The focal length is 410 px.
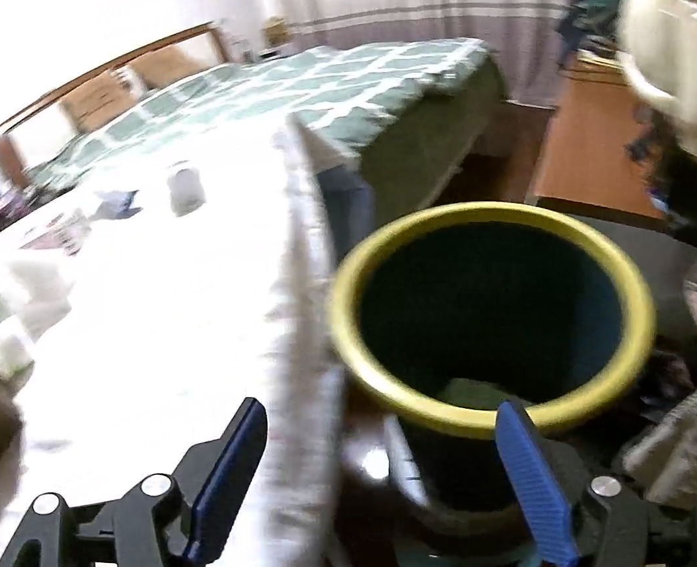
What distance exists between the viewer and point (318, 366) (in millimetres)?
274

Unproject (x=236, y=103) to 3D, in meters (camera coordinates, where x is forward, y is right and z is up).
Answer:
(1.593, -0.491, 0.776)

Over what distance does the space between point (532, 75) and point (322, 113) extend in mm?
2067

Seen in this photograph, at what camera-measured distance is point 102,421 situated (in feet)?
0.618

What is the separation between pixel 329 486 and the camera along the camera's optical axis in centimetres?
20.0

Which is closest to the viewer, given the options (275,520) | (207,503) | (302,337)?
(207,503)

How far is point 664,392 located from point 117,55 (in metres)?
3.179

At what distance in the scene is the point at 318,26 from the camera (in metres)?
2.863

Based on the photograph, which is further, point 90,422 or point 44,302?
point 44,302

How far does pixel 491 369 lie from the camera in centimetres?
42.5

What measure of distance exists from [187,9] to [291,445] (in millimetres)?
3372

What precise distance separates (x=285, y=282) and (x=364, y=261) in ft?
0.273

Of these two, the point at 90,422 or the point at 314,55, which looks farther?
the point at 314,55

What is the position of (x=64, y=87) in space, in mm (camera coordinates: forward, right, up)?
(1844, -1783, 1222)

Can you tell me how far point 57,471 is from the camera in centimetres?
16.5

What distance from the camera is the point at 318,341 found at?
0.284 metres

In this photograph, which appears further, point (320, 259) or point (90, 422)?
point (320, 259)

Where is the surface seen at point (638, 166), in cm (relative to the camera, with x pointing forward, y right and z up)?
(59.7, 53.6, 22.9)

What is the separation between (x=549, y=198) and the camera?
569 mm

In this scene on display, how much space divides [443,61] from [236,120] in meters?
0.836

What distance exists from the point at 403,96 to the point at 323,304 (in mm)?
975

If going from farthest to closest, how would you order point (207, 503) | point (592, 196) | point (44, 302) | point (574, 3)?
point (574, 3)
point (592, 196)
point (44, 302)
point (207, 503)

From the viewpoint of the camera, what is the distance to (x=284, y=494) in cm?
15.5
